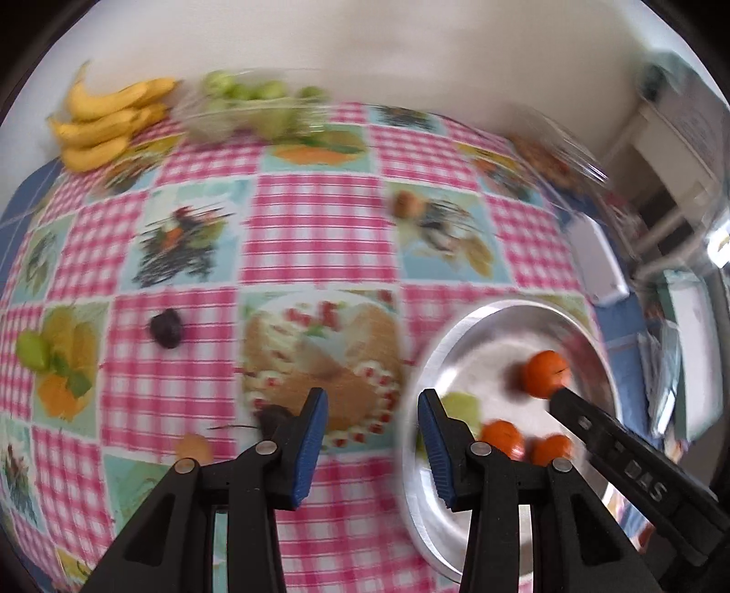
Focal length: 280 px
- Report the depth difference of the spot at (245, 386) with respect to the spot at (307, 461).
- about 9.3 cm
- Which object, the spot at (573, 470) or the spot at (435, 533), has more distance to the camera?
- the spot at (435, 533)
- Could you estimate how far the spot at (406, 437) is from the camera?
- about 14.5 cm
- Q: distance between the spot at (307, 461) and the spot at (245, 386)?
- about 11.2 cm
- Now determine: the spot at (362, 109) or the spot at (224, 173), which is farther from the camera?
- the spot at (362, 109)
